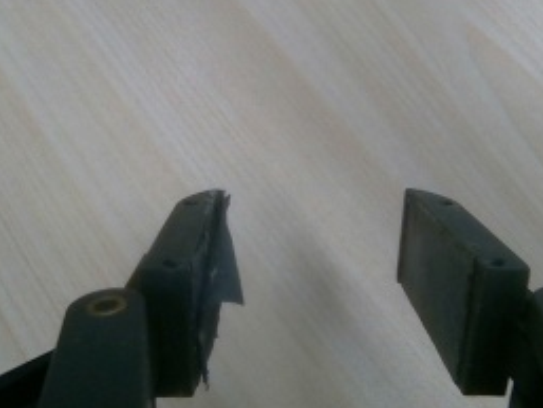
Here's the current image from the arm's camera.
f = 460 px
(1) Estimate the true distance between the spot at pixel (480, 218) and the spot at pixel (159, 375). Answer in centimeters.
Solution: The distance is about 12.0 cm.
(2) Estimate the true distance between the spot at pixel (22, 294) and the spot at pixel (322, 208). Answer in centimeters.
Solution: The distance is about 9.2 cm.
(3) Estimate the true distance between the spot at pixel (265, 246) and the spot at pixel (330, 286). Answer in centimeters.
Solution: The distance is about 2.4 cm.
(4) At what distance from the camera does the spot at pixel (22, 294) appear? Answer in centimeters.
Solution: Roughly 13.1 cm.
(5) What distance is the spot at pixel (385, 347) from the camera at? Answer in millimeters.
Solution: It's 139 mm away.
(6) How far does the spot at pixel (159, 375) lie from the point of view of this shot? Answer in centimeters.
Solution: It's roughly 7.4 cm from the lens.
